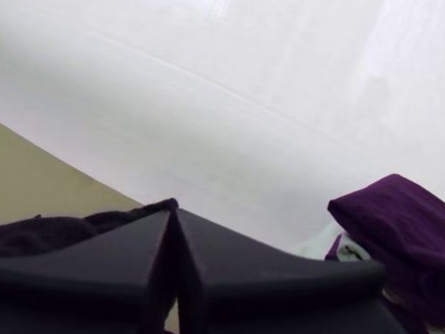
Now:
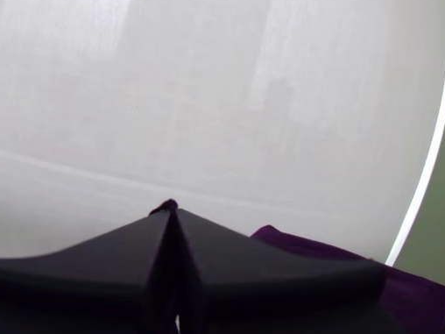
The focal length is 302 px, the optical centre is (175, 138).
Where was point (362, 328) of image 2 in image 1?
on the gripper
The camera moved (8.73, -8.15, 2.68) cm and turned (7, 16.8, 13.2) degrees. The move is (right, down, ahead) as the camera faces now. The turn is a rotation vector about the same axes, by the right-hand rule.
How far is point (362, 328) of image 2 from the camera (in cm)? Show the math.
In image 1: it moves with the camera, so can't triangulate
Depth by eye ≈ 3.2 cm
